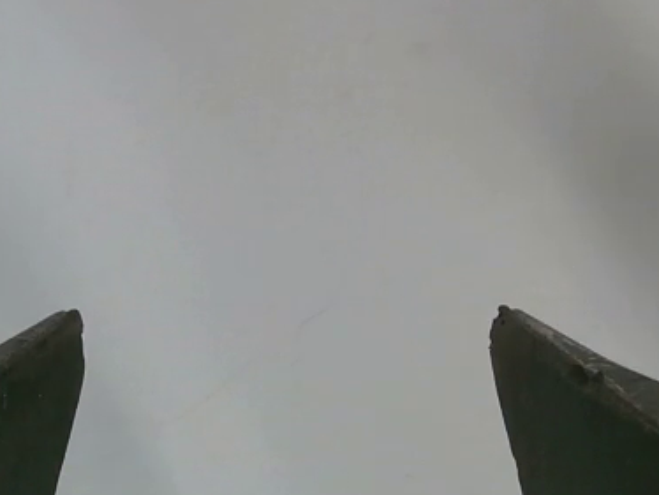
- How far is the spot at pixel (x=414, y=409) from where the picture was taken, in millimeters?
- about 460 millimeters
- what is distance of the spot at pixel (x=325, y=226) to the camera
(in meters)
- about 0.475 meters
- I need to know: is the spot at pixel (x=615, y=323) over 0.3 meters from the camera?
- yes
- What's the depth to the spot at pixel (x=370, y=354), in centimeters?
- about 46.4 centimeters
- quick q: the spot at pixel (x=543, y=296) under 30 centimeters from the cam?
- no
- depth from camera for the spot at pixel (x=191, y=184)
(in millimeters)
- about 477 millimeters
